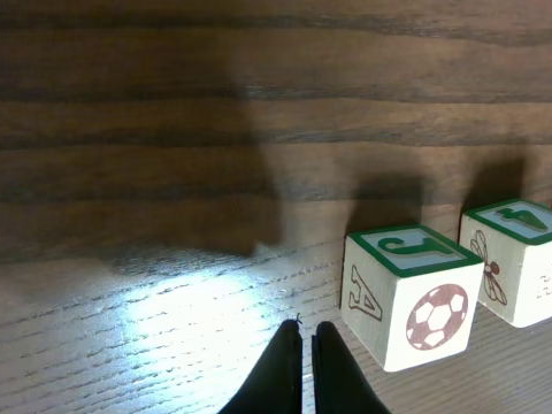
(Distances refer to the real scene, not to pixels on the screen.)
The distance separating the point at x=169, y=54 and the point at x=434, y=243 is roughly 88 millimeters.
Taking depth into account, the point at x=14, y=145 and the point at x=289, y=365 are 74 millimeters apart.
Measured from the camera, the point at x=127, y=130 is 89 millimeters away.
